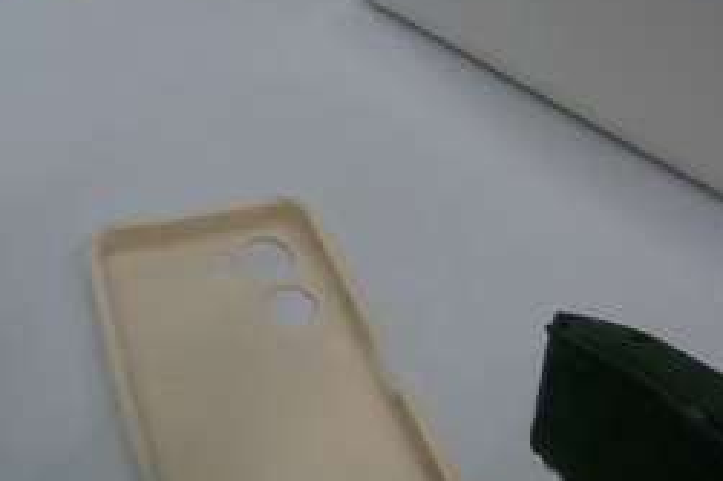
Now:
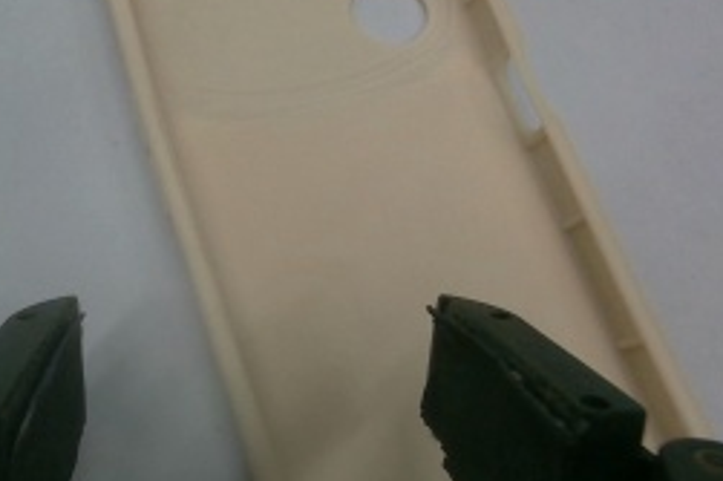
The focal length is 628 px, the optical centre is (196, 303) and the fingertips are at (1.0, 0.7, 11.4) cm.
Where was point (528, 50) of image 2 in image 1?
[387, 334]
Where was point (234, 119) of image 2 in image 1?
[182, 383]
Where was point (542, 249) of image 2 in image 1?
out of view
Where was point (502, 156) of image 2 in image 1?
[373, 410]
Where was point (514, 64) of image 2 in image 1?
[377, 344]
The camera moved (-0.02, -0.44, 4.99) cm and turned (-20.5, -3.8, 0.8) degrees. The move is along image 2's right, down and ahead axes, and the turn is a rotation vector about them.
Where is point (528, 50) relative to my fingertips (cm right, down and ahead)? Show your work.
Match in image 1: (387, 334)
Lens distortion: small
With the camera's turn undone = (387, 334) rotated by (20.5, 3.8, -0.8) degrees = (444, 98)
Parallax in x = 444 - 528 = -84 px
Pixels from centre = 444 - 196 = 248 px
Depth = (focal length * move right - pixels from centre * move ahead) / parallax = (628 * (-0.02) - 248 * 4.99) / (-84) = (-12.56 - 1237.52) / (-84) = -1250.08 / (-84) = 14.9 cm
Right of the camera ~ 8.0 cm
Down from the camera ~ -6.1 cm
Offset = (right, down, depth) - fingertips = (8.0, -6.1, 14.9) - (1.0, 0.7, 11.4) = (7.0, -6.8, 3.5) cm
Is that point where the fingertips would close? no
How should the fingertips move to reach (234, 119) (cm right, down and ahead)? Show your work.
Match in image 1: (182, 383)
Lens distortion: small
With the camera's turn undone = (182, 383) rotated by (20.5, 3.8, -0.8) degrees = (224, 155)
Parallax in y = 155 - 119 = 36 px
Pixels from centre = 155 - 303 = -148 px
Depth = (focal length * move down - pixels from centre * move ahead) / parallax = (628 * (-0.44) - (-148) * 4.99) / 36 = (-276.32 - (-738.52)) / 36 = 462.2 / 36 = 12.8 cm
Right of the camera = (x - centre x) * depth / focal length = (234 - 196) * 12.8 / 628 = 0.8 cm
Down from the camera = (y - centre y) * depth / focal length = (119 - 303) * 12.8 / 628 = -3.8 cm
Offset = (right, down, depth) - fingertips = (0.8, -3.8, 12.8) - (1.0, 0.7, 11.4) = (-0.2, -4.5, 1.4) cm
Is that point where the fingertips would close? no
